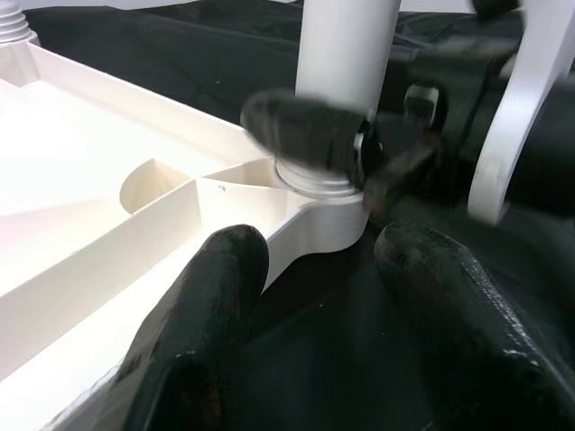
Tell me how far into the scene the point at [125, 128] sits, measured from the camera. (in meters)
About 0.269 meters from the camera.
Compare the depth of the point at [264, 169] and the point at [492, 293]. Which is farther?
The more distant is the point at [264, 169].
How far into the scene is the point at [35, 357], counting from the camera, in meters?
0.147 meters, roughly.
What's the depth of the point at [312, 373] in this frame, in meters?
Approximately 0.161 meters.
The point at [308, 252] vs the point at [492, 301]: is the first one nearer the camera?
No.
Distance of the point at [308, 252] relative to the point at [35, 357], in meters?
Best guess: 0.128 meters.
